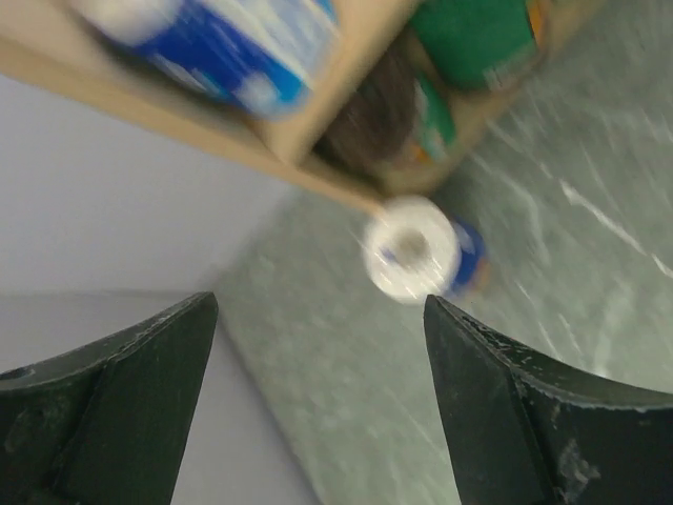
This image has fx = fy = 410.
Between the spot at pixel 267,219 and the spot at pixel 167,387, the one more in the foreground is the spot at pixel 167,387.
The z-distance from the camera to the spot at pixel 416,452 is 19.7 inches.
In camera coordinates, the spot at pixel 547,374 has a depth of 3.3 inches.
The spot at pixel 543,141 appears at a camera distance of 18.1 inches.
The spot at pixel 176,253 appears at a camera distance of 25.2 inches.
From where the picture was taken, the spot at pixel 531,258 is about 17.9 inches away.
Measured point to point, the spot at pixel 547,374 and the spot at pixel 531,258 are 16.2 inches apart.
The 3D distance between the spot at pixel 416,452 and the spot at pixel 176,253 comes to 17.6 inches.
